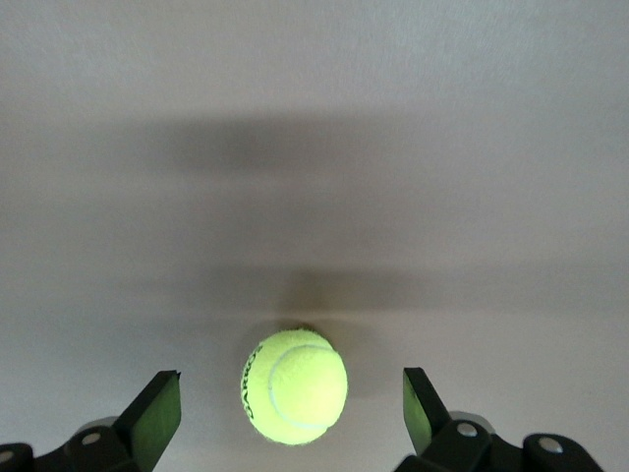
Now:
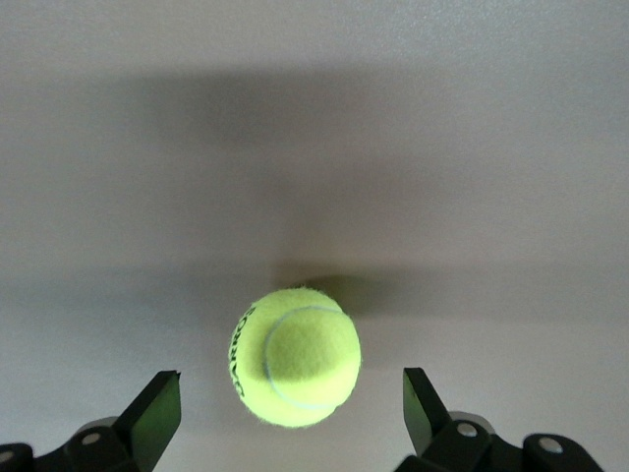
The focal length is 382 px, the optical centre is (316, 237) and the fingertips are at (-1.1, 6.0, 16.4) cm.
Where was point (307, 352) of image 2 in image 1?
[303, 382]
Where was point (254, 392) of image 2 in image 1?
[261, 415]
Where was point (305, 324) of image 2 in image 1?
[302, 360]
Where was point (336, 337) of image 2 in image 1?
[327, 370]
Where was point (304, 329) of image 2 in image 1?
[301, 364]
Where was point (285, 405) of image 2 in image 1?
[286, 425]
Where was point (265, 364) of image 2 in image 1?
[270, 392]
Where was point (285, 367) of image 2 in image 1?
[286, 394]
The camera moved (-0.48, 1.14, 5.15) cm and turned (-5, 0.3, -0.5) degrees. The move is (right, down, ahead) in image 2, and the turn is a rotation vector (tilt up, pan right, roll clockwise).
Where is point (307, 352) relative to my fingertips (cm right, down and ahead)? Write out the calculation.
In image 1: (303, 382)
Lens distortion: small
Without the rotation = (303, 382) rotated by (5, -0.3, 0.5) degrees = (300, 345)
Parallax in x = 300 - 307 = -7 px, too small to triangulate
Depth ≈ 16.8 cm
Right of the camera = (x - centre x) * depth / focal length = (307 - 316) * 16.8 / 382 = -0.4 cm
Down from the camera = (y - centre y) * depth / focal length = (352 - 237) * 16.8 / 382 = 5.1 cm
From the fingertips = (right, down, depth) - fingertips = (-0.4, 5.1, 16.8) - (-1.1, 6.0, 16.4) = (0.7, -0.9, 0.4) cm
Would closing now pinch that exact spot? maybe
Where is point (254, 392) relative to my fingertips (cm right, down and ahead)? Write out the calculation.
In image 1: (261, 415)
Lens distortion: small
Without the rotation = (261, 415) rotated by (5, -0.3, 0.5) degrees = (260, 376)
Parallax in y = 376 - 392 = -16 px
Pixels from centre = 376 - 237 = 139 px
Depth = (focal length * move down - pixels from centre * move ahead) / parallax = (382 * 1.14 - 139 * 5.15) / (-16) = (435.48 - 715.85) / (-16) = -280.37 / (-16) = 17.5 cm
Right of the camera = (x - centre x) * depth / focal length = (254 - 316) * 17.5 / 382 = -2.8 cm
Down from the camera = (y - centre y) * depth / focal length = (392 - 237) * 17.5 / 382 = 7.1 cm
From the fingertips = (right, down, depth) - fingertips = (-2.8, 7.1, 17.5) - (-1.1, 6.0, 16.4) = (-1.7, 1.1, 1.1) cm
Would closing now pinch that exact spot? maybe
